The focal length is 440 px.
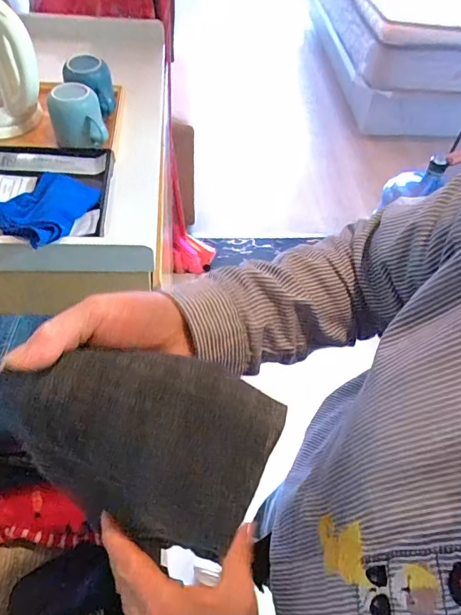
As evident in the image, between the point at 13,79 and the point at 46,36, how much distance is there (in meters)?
0.286

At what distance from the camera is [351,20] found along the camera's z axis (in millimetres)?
1371

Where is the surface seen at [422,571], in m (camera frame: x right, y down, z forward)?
(0.084, 0.117, 0.192)

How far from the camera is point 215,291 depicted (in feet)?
0.908

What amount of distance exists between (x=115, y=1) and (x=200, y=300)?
0.939 m

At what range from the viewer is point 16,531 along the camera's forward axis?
0.654 m

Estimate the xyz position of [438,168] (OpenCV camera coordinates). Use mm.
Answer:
(575, -383, 1245)

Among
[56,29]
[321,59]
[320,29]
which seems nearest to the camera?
[56,29]

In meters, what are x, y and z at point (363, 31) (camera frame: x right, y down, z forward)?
(0.412, -0.855, 1.407)

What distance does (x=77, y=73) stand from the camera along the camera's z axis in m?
0.702

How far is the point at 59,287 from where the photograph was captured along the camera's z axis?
25.05 inches

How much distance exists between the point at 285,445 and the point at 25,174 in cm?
67.6

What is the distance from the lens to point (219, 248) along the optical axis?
5.094 ft

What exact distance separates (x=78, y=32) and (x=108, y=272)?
0.541m

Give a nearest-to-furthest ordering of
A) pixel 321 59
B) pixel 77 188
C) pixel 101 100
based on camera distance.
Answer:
pixel 77 188
pixel 101 100
pixel 321 59

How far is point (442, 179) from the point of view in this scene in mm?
1258

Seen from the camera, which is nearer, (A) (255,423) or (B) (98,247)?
(A) (255,423)

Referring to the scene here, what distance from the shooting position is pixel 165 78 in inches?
38.12

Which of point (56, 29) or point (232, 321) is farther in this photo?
point (56, 29)

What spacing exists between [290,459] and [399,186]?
0.916 meters

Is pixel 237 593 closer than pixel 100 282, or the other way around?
pixel 237 593

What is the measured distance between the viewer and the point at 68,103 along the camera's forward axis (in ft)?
2.211
